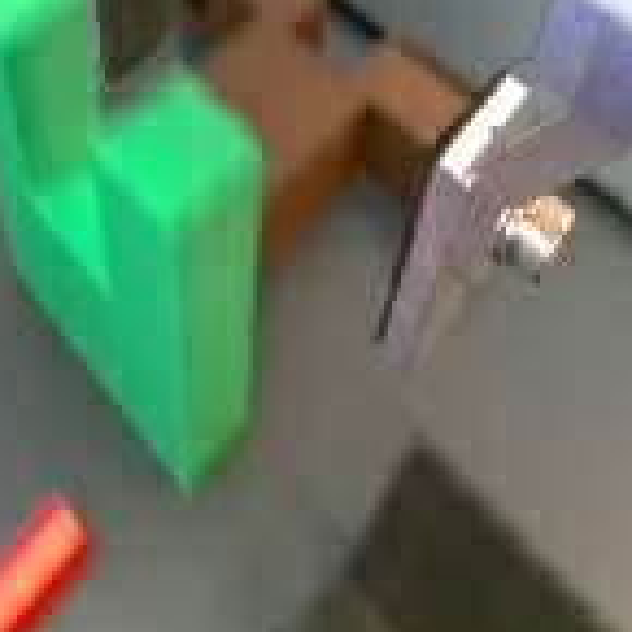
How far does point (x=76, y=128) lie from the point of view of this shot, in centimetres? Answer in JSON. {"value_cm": 20.7}
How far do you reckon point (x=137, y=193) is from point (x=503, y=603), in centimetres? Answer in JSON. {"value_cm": 12.9}
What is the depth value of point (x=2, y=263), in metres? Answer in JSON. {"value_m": 0.258}
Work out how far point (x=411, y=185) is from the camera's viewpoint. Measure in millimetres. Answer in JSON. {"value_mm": 289}
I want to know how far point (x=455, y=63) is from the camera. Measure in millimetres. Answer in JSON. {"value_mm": 329}
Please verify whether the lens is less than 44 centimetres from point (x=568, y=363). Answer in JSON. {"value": true}
